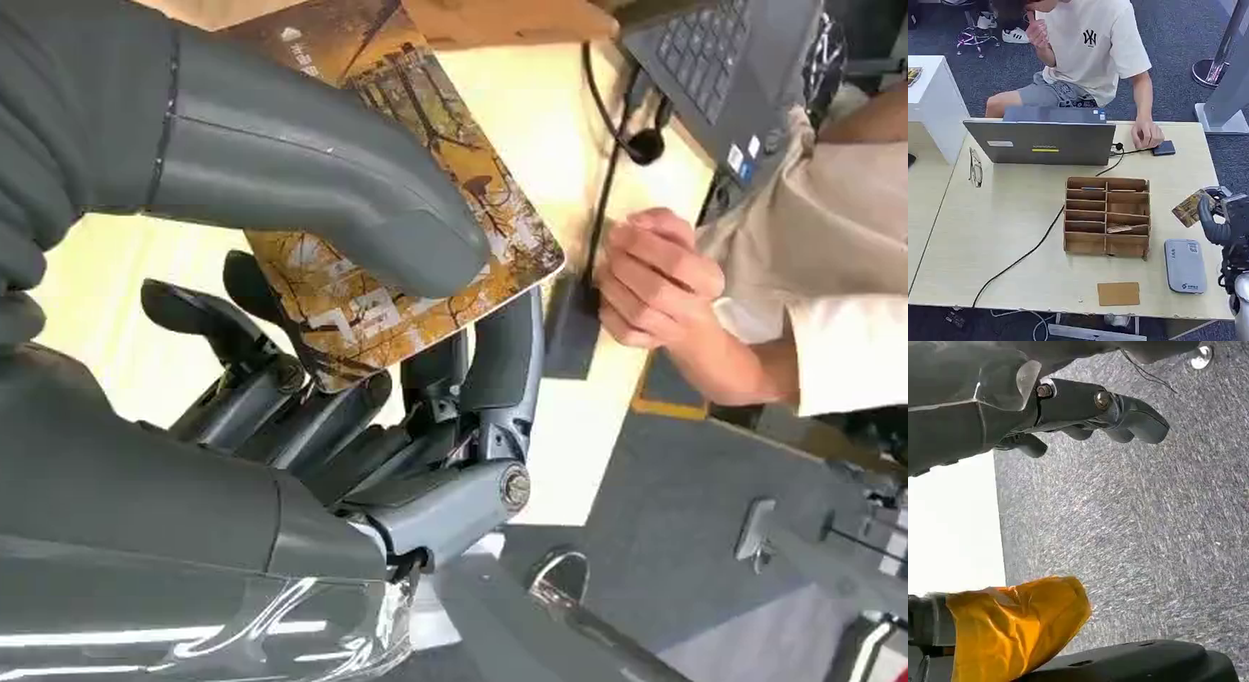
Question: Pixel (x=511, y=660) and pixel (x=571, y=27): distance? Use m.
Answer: Straight line: 1.357 m.

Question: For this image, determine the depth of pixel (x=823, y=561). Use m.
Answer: Looks like 2.761 m.

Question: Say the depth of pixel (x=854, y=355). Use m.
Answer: 0.523 m or so.

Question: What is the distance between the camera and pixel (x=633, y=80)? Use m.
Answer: It's roughly 0.411 m from the lens.

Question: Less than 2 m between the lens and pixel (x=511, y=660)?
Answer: Yes.

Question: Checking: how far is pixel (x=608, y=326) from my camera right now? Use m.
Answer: Around 0.453 m.

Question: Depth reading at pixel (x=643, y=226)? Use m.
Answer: The depth is 0.418 m.

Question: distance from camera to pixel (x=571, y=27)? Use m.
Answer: 0.220 m from the camera.

